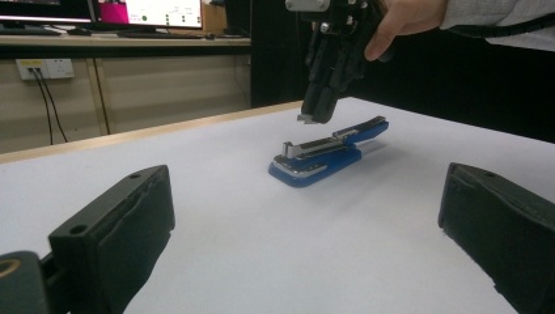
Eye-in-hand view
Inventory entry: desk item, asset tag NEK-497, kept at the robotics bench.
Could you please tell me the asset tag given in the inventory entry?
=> The asset tag is NEK-497.
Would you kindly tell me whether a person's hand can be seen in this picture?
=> Yes, at the top right.
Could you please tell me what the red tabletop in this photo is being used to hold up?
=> The tabletop is actually white, and a stapler is resting on it.
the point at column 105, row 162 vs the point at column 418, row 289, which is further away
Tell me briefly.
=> The point at column 105, row 162 is further away.
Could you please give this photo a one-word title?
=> Workbench
